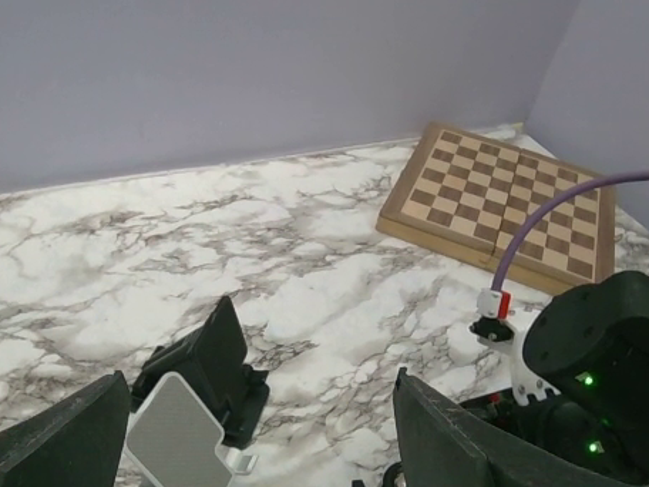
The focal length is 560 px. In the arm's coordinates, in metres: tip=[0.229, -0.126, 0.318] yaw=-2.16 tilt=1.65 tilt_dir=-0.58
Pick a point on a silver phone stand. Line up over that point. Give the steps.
Silver phone stand: pixel (180, 449)
Going straight down, the gripper lands: below the image
Error right in the image ≈ -0.038 m
Error up in the image ≈ 0.102 m
Image right, in the arm's axes = (cos(yaw), sin(yaw)) = (cos(-2.16), sin(-2.16)) = (-0.556, -0.831)
Image up, in the arm's axes = (-sin(yaw), cos(yaw)) = (0.831, -0.556)
Move = error right × image right + error up × image up = -0.038 × (-0.556, -0.831) + 0.102 × (0.831, -0.556) = (0.106, -0.025) m
Goal = tip + move = (0.229, -0.126) + (0.106, -0.025) = (0.335, -0.151) m
Distance to move = √(0.106² + (-0.025)²) = 0.109 m
Lined up before the move (within 0.02 m)? 0.109 ≥ 0.02, so no
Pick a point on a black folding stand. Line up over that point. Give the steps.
Black folding stand: pixel (209, 362)
Going straight down, the gripper lands: below the image
Error right in the image ≈ -0.025 m
Error up in the image ≈ 0.182 m
Image right, in the arm's axes = (cos(yaw), sin(yaw)) = (cos(-2.16), sin(-2.16)) = (-0.556, -0.831)
Image up, in the arm's axes = (-sin(yaw), cos(yaw)) = (0.831, -0.556)
Move = error right × image right + error up × image up = -0.025 × (-0.556, -0.831) + 0.182 × (0.831, -0.556) = (0.165, -0.080) m
Goal = tip + move = (0.229, -0.126) + (0.165, -0.080) = (0.394, -0.206) m
Distance to move = √(0.165² + (-0.080)²) = 0.183 m
Lined up before the move (within 0.02 m)? 0.183 ≥ 0.02, so no
